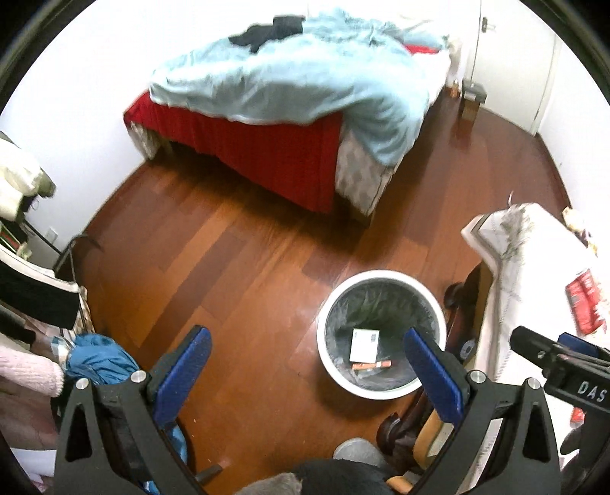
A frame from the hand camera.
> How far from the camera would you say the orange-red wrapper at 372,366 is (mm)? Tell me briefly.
523 millimeters or so.
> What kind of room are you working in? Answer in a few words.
A bedroom
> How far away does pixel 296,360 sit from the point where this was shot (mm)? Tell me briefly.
Maybe 639 millimeters.
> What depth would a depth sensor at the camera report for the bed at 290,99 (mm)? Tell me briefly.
The depth is 473 millimeters.
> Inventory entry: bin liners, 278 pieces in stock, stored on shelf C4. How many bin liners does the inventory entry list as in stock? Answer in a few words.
278 pieces
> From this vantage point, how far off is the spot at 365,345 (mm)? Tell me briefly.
Close to 558 millimeters.
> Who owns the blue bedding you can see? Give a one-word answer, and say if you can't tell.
Unknown
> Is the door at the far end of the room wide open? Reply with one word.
No
